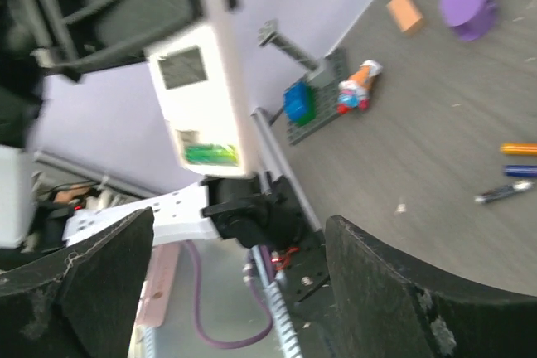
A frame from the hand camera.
How far does the purple battery @ <520, 171> sit to either side of the jaws? Use a full sentence.
Answer:
With respect to the gripper tips, the lateral displacement of the purple battery @ <520, 171> is 24.3 cm to the right.
How deep is the purple battery @ <520, 171> relative to the fingertips, in the gripper's pointing direction? Use a full sentence.
Answer:
The approach depth from the fingertips to the purple battery @ <520, 171> is about 12.2 cm.
Going 6 cm along the direction the fingers point: short of the orange battery @ <522, 149> still? (Y/N)
Answer:
Y.
For the orange battery @ <522, 149>, what's the left/right correction for the gripper? Use a full sentence.
Answer:
With respect to the gripper tips, the lateral displacement of the orange battery @ <522, 149> is 24.8 cm to the right.
